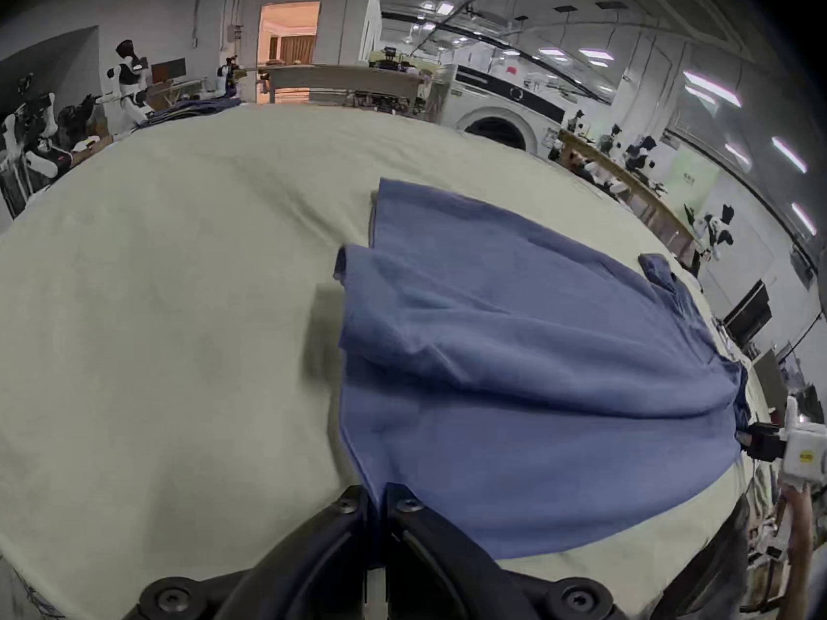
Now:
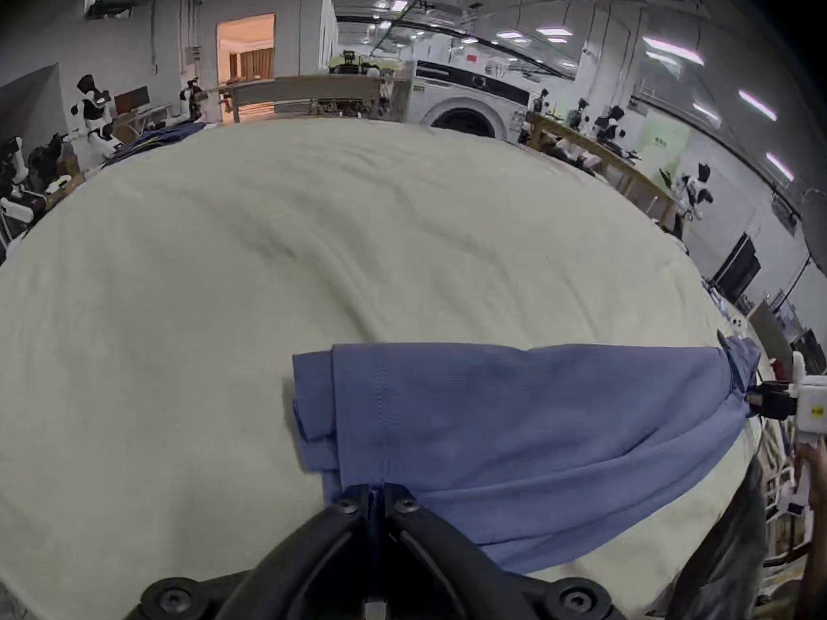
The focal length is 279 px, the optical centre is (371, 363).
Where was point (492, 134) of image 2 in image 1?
[523, 147]
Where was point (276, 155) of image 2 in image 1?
[313, 137]
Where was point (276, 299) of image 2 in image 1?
[305, 266]
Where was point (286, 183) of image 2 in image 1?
[322, 163]
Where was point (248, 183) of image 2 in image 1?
[284, 158]
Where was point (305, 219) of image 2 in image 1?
[339, 199]
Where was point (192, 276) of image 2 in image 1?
[222, 236]
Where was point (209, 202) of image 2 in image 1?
[244, 171]
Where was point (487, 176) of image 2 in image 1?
[516, 186]
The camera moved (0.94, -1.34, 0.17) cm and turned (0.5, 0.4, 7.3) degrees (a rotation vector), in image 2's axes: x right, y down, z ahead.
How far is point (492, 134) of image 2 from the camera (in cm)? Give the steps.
Same point in image 1: (523, 147)
Lens distortion: too large to triangulate
Estimated depth ≈ 98.9 cm
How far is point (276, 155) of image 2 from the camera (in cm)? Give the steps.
Same point in image 1: (313, 137)
Lens distortion: too large to triangulate
Estimated depth ≈ 33.0 cm
